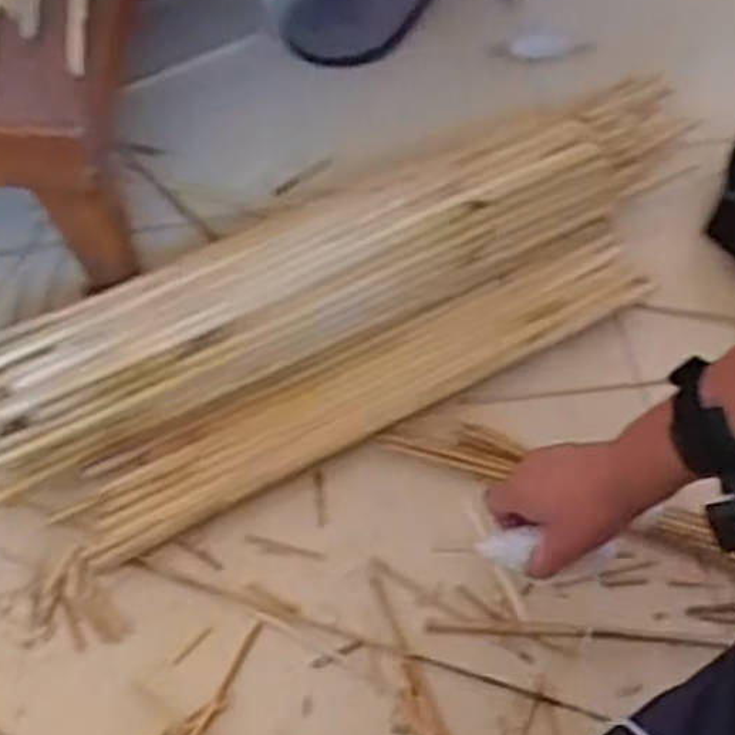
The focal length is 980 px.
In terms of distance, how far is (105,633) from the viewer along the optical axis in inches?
27.71

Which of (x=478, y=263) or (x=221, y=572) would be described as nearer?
(x=221, y=572)

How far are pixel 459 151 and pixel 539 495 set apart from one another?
1.078ft

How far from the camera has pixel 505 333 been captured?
0.820 metres

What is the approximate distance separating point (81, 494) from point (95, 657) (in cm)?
12.6

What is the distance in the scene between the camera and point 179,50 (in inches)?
43.34

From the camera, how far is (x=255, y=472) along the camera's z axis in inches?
29.97

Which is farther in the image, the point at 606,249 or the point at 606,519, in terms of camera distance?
the point at 606,249

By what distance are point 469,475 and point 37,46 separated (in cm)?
42.7

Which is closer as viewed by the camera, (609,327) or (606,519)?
(606,519)

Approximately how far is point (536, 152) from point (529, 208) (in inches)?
1.74

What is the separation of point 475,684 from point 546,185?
400 millimetres

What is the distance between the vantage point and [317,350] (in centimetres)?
78.2

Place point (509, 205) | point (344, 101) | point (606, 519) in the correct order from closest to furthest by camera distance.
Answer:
point (606, 519) → point (509, 205) → point (344, 101)

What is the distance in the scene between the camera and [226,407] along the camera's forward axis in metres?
0.766

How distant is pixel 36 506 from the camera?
0.742 metres

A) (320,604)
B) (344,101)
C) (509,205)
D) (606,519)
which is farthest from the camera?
(344,101)

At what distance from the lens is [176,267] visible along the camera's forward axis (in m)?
0.772

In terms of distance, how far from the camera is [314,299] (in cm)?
77.6

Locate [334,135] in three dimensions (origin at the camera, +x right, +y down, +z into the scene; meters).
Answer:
(-0.035, -0.236, 1.033)

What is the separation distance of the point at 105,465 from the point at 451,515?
26.8cm

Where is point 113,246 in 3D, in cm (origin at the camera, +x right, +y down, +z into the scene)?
(-19.0, -9.0, 73.7)

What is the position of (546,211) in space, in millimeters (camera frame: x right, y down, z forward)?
(146, -127, 828)
